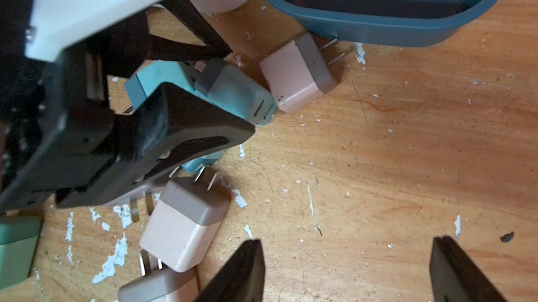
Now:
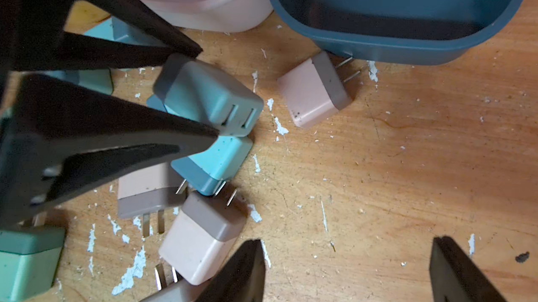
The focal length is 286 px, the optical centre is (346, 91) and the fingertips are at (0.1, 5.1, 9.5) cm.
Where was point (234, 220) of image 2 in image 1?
[216, 204]
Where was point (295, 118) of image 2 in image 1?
[279, 102]
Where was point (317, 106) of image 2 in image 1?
[301, 89]
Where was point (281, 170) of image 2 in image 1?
[266, 155]
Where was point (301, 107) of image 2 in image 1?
[284, 91]
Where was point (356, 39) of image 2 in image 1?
[343, 18]
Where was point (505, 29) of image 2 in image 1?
[495, 10]
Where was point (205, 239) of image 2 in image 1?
[188, 226]
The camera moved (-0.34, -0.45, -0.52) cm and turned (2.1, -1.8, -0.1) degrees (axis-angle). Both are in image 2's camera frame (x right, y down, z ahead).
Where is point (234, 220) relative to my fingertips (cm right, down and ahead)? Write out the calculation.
Same point in image 1: (216, 204)
Lens distortion: small
Corrected for the turn = (216, 204) rotated by (-2.1, 1.8, 0.1) degrees = (225, 214)
Parallax in x = 225 - 234 = -9 px, too small to triangulate
Depth by eye ≈ 20.9 cm
Right of the camera ≈ -8.2 cm
Down from the camera ≈ 8.8 cm
Offset = (right, down, depth) - fingertips = (-8.2, 8.8, 20.9) - (0.1, 5.1, 9.5) = (-8.3, 3.7, 11.4) cm
Is that point where the fingertips would close? no
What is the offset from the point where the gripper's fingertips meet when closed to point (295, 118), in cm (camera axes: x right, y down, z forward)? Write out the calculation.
Same point in image 1: (279, 102)
Lens distortion: small
Corrected for the turn = (279, 102) rotated by (-2.1, 1.8, 0.1) degrees = (288, 112)
Parallax in x = 288 - 295 = -7 px, too small to triangulate
Depth by eye ≈ 21.1 cm
Right of the camera = (x - centre x) * depth / focal length = (295 - 346) * 21.1 / 286 = -3.8 cm
Down from the camera = (y - centre y) * depth / focal length = (118 - 91) * 21.1 / 286 = 2.0 cm
Offset = (right, down, depth) - fingertips = (-3.8, 2.0, 21.1) - (0.1, 5.1, 9.5) = (-3.9, -3.1, 11.6) cm
Is that point where the fingertips would close? no
